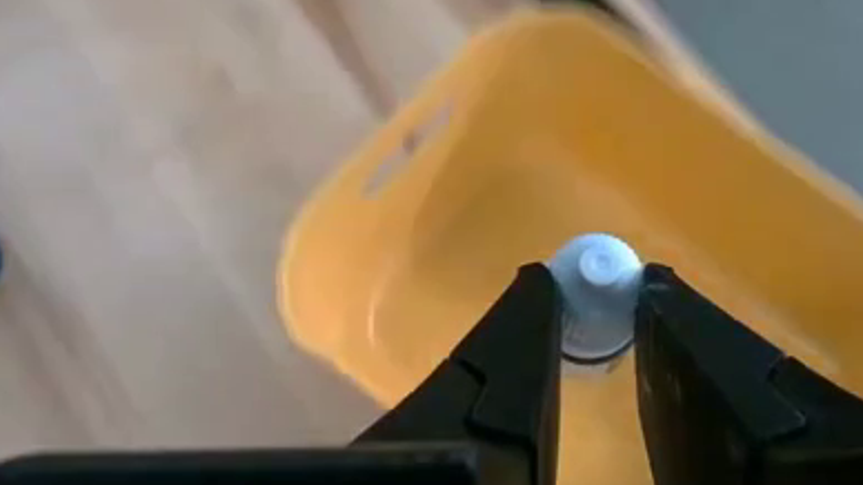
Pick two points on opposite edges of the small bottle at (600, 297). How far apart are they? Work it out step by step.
Actual size ≈ 1.8 cm
Edge pixels: (588, 233), (613, 358)
Size in the image = √((613 − 588)² + (358 − 233)²) = 127 px
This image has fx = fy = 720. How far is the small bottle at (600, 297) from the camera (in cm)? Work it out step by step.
Depth = focal length × actual size / size in the image = 720 × 1.8 / 127 = 10.2 cm
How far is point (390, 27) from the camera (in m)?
0.334
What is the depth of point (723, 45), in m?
1.376
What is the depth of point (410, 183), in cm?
25.7
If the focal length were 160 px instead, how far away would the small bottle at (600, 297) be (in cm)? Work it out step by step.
Depth = focal length × actual size / size in the image = 160 × 1.8 / 127 = 2.3 cm
